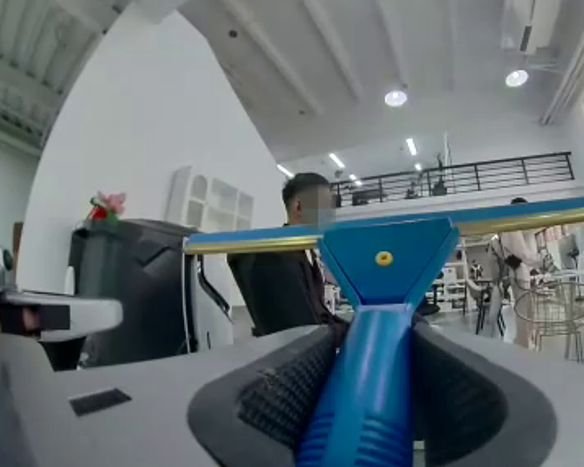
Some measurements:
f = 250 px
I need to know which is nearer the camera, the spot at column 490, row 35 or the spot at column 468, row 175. spot at column 490, row 35
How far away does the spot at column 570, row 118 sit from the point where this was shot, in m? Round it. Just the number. 3.2
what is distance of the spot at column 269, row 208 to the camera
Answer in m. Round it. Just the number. 3.9
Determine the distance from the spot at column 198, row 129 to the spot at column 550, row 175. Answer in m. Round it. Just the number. 7.7
